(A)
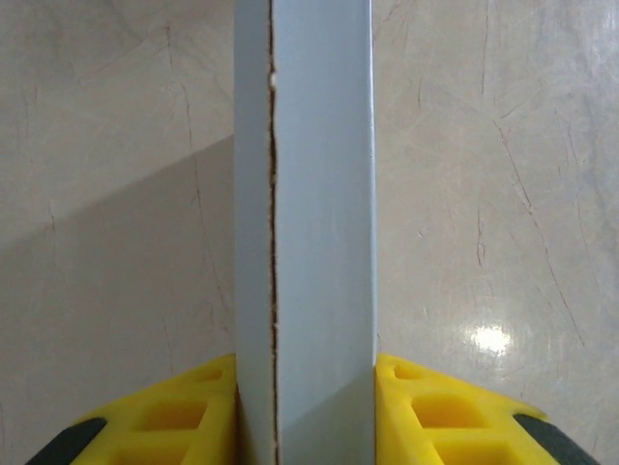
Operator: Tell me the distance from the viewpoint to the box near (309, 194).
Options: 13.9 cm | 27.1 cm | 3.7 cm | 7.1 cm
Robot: 7.1 cm
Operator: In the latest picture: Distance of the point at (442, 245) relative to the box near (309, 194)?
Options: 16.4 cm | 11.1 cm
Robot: 16.4 cm
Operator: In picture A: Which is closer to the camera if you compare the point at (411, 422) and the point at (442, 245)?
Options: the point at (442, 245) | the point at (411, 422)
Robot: the point at (411, 422)
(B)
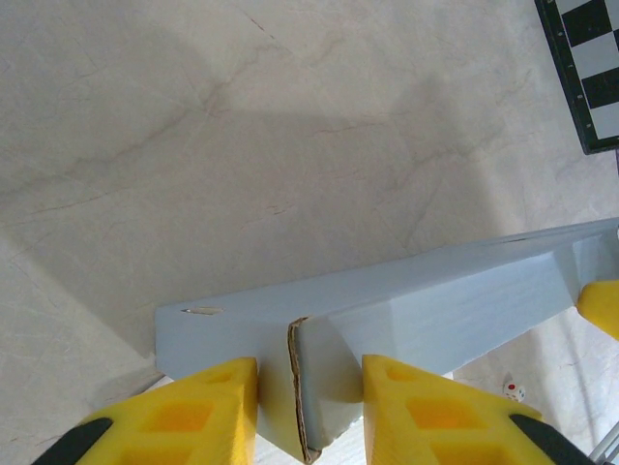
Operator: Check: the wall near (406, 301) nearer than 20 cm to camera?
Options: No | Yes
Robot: Yes
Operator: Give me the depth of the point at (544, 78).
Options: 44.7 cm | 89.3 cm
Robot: 44.7 cm
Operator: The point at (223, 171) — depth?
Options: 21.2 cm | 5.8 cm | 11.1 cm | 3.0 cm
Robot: 21.2 cm
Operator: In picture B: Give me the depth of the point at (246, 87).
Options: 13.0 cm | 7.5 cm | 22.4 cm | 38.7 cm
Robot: 22.4 cm
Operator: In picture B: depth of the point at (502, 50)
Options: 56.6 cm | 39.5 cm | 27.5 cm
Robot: 39.5 cm
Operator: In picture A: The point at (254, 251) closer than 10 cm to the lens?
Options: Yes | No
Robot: Yes
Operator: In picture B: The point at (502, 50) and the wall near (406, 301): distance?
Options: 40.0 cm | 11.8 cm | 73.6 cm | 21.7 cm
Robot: 40.0 cm
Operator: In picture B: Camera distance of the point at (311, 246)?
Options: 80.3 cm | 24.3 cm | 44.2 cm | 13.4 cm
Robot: 24.3 cm
